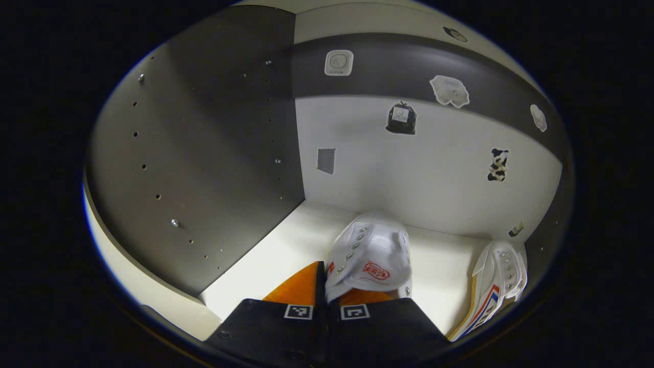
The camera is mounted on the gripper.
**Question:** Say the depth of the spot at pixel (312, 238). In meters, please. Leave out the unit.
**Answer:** 0.219

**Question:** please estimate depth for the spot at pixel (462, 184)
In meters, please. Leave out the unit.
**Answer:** 0.149

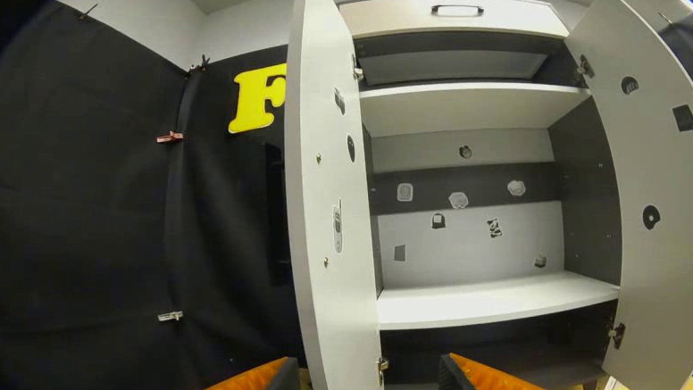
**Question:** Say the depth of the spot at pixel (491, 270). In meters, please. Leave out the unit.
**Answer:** 0.614

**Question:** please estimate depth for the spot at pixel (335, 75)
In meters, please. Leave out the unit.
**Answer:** 0.325

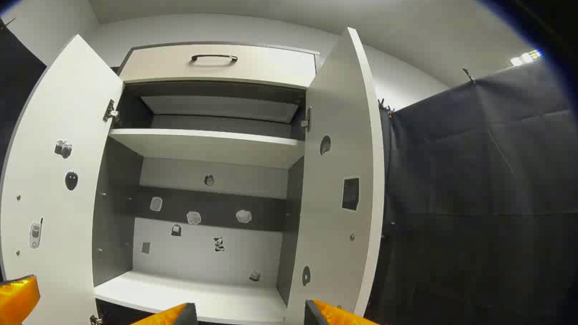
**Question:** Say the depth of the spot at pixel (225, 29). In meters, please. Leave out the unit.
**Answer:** 1.249

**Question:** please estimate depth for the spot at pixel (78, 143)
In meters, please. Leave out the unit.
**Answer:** 0.302

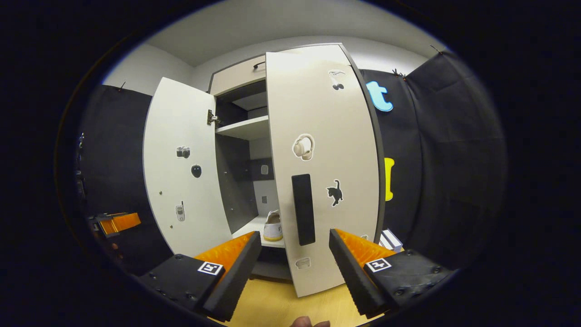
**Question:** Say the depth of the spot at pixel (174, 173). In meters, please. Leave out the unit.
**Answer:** 0.273

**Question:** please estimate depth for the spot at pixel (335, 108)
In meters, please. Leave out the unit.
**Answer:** 0.310

